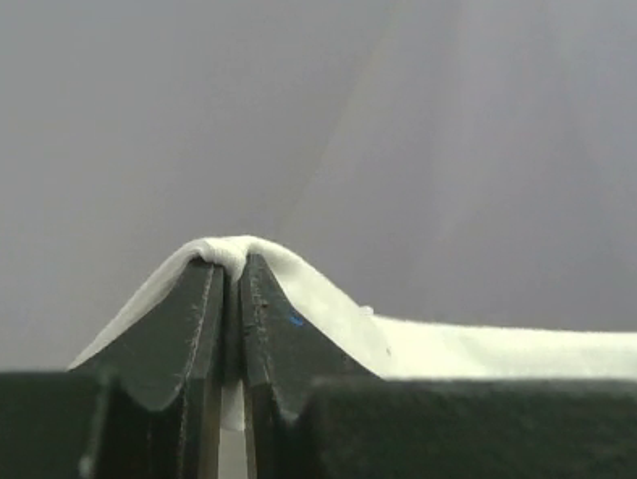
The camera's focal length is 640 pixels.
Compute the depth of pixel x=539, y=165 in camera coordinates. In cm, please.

85.2 cm from the camera.

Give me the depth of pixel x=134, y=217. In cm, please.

Roughly 84.1 cm from the viewpoint.

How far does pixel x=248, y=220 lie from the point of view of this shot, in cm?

Depth: 103.0 cm.

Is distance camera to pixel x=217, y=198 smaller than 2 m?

Yes.

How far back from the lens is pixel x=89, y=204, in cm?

Roughly 76.9 cm.

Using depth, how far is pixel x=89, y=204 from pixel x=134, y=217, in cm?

~8.2 cm

